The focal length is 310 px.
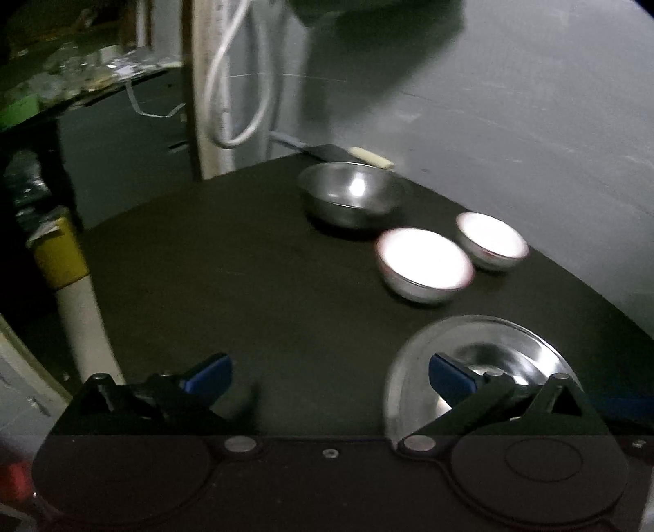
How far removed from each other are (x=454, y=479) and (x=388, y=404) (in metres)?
0.144

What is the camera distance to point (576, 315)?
0.918ft

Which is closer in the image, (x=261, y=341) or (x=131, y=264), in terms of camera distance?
(x=261, y=341)

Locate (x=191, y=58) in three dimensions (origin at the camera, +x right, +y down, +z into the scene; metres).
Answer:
(-0.321, -0.493, 0.509)

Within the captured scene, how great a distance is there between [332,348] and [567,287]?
32.7cm

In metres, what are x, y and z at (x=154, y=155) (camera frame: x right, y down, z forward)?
(-0.593, -0.397, 0.837)

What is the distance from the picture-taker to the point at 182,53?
52.9cm

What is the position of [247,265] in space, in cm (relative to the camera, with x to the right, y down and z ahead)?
(-8.6, -1.0, 30.5)

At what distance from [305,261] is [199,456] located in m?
0.272

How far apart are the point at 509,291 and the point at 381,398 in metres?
0.205

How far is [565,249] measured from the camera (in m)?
0.341

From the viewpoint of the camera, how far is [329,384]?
216 mm

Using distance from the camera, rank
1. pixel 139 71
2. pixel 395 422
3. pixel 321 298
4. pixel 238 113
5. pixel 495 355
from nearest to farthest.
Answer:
pixel 395 422 < pixel 495 355 < pixel 321 298 < pixel 238 113 < pixel 139 71

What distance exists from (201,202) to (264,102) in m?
0.327

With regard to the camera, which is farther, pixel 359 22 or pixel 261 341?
pixel 359 22

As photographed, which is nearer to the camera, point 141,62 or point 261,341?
point 261,341

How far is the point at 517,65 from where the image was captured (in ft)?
0.880

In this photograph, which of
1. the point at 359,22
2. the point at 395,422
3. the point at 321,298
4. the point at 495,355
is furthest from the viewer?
the point at 359,22

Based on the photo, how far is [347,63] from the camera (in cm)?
44.4

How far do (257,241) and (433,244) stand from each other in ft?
0.624

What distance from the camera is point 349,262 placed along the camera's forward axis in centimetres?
32.0

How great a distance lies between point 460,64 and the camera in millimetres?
324

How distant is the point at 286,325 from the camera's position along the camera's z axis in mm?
253
